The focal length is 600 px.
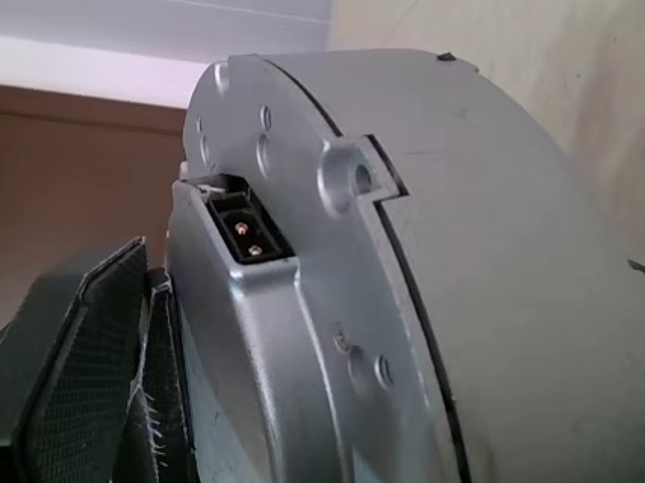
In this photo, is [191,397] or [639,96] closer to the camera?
[191,397]

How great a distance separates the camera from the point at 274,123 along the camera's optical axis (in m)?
0.07

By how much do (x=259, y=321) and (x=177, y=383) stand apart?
38mm

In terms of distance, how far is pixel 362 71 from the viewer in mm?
74

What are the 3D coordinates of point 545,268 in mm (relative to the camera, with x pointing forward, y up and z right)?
(63, -3, 23)

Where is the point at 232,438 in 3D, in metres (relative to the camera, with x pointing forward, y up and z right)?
(0.083, -0.027, -0.012)

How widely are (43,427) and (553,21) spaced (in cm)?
21.7

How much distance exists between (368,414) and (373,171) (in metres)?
0.03

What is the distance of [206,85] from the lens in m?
0.09

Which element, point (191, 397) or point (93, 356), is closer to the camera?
point (93, 356)

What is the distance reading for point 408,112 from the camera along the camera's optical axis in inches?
2.70

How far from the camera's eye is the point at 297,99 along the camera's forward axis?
0.223 feet

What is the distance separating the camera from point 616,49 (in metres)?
0.18

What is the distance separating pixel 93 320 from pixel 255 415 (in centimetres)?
2.3

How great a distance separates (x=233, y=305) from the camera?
7.2cm

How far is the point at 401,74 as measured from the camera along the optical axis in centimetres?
7.4

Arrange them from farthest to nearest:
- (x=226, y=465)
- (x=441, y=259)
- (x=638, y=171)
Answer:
(x=638, y=171) → (x=226, y=465) → (x=441, y=259)

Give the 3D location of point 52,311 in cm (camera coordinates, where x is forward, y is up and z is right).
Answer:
(6.9, -0.8, -3.2)

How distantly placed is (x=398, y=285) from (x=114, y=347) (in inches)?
1.77

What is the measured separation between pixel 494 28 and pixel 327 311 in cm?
23.8

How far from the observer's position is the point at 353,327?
0.213ft

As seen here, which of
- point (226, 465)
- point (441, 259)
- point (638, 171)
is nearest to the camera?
point (441, 259)

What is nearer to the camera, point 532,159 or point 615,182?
point 532,159
